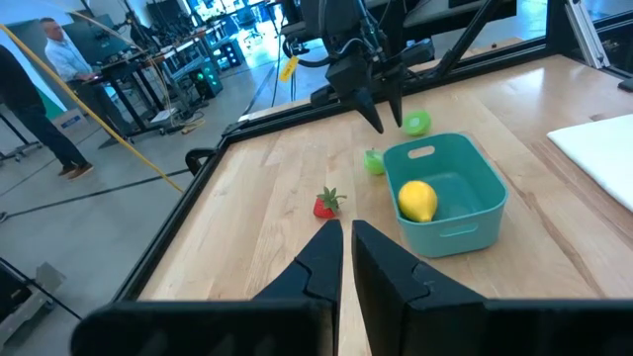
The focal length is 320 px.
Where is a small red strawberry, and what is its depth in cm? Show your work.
Position in the image: (326, 204)
Edge pixels: (319, 217), (336, 190)
Apparent size = sqrt((336 - 319)^2 + (217 - 190)^2) = 32 px
True size ≈ 4.2 cm
Distance from the camera = focal length * true size / apparent size = 320 * 4.2 / 32 = 42.0 cm
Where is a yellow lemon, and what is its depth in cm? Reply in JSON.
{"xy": [416, 196], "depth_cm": 35.1}
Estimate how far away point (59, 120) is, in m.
4.89
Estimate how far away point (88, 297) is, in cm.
177.5
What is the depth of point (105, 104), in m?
3.64
